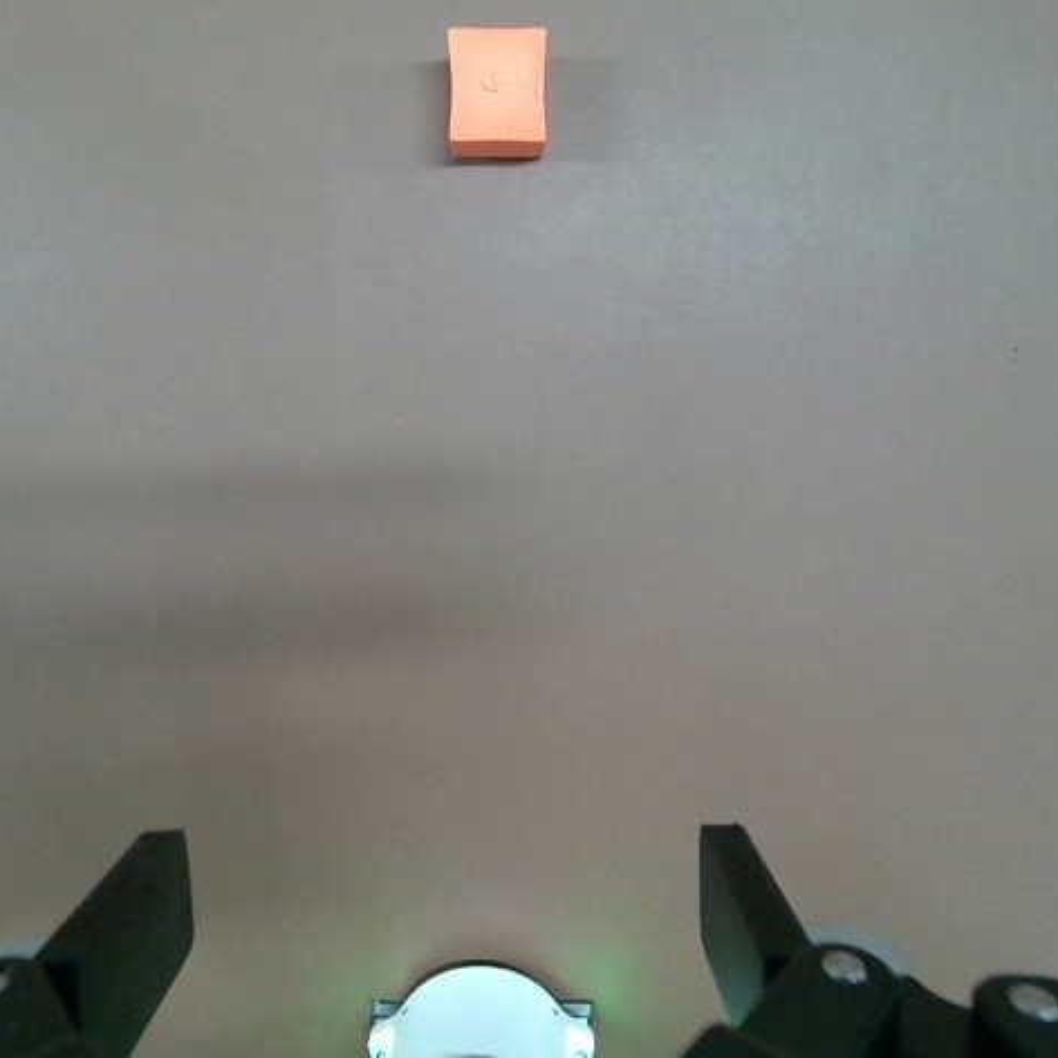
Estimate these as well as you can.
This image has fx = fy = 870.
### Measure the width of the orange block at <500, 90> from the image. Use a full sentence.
The orange block at <500, 90> measures 6.0 centimeters across.

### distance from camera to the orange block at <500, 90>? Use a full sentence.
From the viewpoint of this photo, the orange block at <500, 90> is 53.4 centimeters away.

